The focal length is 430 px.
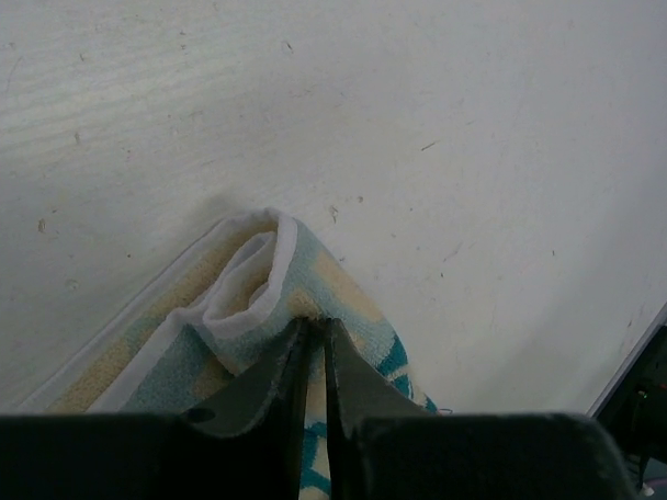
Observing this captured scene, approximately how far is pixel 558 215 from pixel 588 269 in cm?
6.7

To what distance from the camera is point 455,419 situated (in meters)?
0.034

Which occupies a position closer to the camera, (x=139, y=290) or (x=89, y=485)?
(x=89, y=485)

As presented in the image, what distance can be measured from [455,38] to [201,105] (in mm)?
134

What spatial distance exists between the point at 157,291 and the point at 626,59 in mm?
362

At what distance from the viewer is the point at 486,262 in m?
0.244

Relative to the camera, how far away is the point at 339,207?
0.180m

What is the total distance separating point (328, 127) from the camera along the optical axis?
0.564 feet

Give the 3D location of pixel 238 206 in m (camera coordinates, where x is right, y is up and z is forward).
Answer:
(-0.034, 0.016, 0.155)

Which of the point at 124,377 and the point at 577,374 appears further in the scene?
the point at 577,374

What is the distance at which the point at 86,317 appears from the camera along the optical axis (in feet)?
0.429

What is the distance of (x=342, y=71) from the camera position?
0.566ft

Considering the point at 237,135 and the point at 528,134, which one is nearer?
the point at 237,135

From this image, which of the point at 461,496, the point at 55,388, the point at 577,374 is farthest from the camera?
the point at 577,374

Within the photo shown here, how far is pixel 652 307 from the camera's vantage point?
0.410 meters

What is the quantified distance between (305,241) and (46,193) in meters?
0.077

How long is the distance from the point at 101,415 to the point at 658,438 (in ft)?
1.505

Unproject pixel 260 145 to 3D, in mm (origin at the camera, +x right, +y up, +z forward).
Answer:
(-27, 38, 157)

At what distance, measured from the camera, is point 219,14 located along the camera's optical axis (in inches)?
5.60

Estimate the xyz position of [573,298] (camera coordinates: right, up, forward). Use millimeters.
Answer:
(178, -36, 312)

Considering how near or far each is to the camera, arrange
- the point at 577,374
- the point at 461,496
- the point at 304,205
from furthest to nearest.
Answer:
1. the point at 577,374
2. the point at 304,205
3. the point at 461,496

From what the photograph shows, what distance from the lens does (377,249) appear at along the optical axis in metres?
0.195

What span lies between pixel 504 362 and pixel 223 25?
9.51 inches
